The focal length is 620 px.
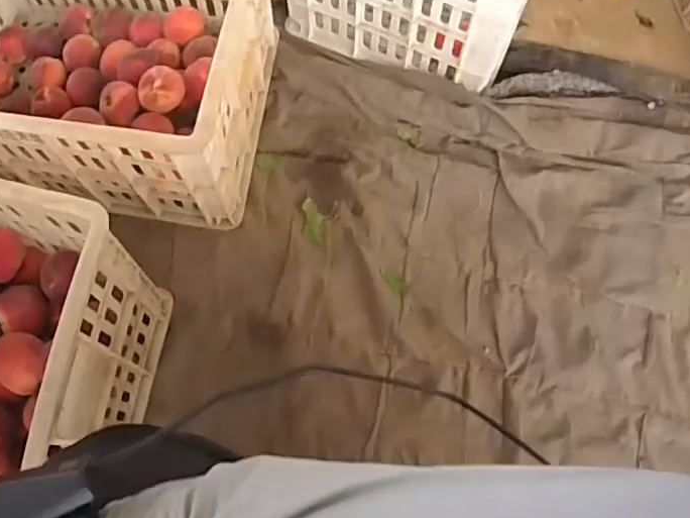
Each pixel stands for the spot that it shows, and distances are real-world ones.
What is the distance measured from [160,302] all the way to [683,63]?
98.6cm

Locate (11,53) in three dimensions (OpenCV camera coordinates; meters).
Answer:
(-0.541, -0.324, 0.857)

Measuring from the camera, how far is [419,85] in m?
0.881

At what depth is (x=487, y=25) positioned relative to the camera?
73.1 centimetres

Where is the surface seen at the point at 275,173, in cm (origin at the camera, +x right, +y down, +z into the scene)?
(-9.9, -12.3, 88.1)

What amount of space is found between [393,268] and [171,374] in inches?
13.17

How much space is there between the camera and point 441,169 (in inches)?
34.66

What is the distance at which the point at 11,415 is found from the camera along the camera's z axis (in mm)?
654

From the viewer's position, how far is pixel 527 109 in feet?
2.944

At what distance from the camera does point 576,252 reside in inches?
34.09

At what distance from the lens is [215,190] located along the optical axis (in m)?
0.726

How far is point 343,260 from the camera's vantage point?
852mm

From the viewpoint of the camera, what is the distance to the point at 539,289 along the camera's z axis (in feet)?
2.786

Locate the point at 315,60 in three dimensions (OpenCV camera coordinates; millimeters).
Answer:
(-43, -297, 895)

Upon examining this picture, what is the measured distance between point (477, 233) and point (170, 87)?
1.540ft

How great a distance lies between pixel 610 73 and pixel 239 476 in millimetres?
912
